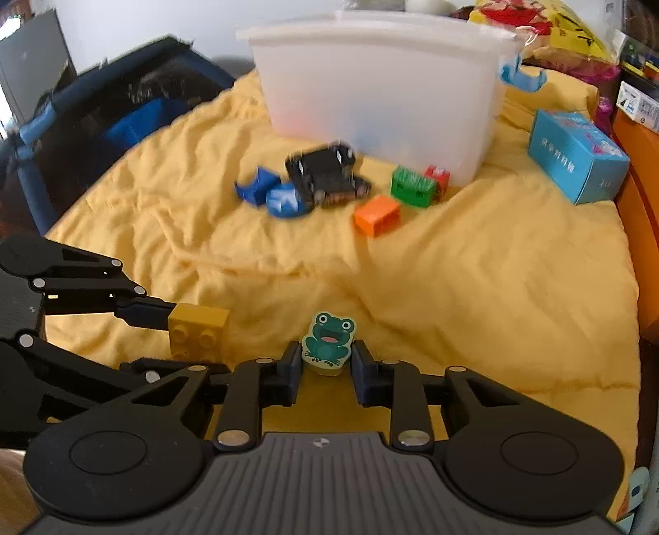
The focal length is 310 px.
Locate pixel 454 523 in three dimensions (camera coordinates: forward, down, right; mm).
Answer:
(32, 37, 19)

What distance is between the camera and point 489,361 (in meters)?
0.152

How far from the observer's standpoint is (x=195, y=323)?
5.76 inches

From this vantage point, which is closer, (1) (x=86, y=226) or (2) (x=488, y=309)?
(2) (x=488, y=309)

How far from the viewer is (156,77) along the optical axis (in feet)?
2.639

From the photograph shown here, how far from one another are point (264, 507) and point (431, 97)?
0.837ft

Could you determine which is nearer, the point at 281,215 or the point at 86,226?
the point at 281,215

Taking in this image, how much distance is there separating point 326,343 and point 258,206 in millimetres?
164

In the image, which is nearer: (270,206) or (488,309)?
(488,309)

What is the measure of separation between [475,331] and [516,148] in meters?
0.259

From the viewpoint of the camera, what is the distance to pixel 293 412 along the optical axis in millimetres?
153

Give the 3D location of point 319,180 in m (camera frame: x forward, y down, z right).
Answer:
(0.248, -0.081, -0.006)

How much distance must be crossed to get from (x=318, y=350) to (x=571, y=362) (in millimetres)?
156

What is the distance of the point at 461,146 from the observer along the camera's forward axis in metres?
0.219

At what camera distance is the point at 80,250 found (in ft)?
0.458

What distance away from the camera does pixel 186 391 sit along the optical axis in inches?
2.94

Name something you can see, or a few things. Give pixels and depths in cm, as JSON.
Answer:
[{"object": "black toy cars", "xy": [325, 173], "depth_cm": 26.1}, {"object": "flat green frog tile", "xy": [328, 339], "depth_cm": 14.4}]

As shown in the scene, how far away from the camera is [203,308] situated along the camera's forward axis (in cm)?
15.7
